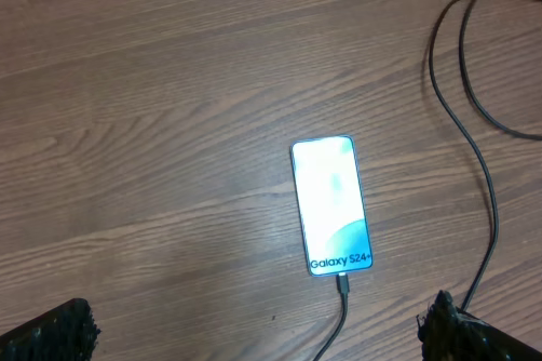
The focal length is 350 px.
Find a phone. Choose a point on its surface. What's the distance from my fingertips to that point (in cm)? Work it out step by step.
Where the fingertips would meet: pixel (262, 319), depth ≈ 9.5 cm
Phone: pixel (325, 161), depth ≈ 41.4 cm
Forward = object depth − fingertip depth = 41.4 − 9.5 = 31.9 cm
Right of the fingertips ≈ 7.1 cm
Down from the fingertips ≈ -7.3 cm
Total distance = √(forward² + right² + down²) = √(31.9² + 7.1² + (-7.3)²) = 33.5 cm
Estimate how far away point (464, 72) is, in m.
0.45
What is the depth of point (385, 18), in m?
0.45
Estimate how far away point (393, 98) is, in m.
0.44
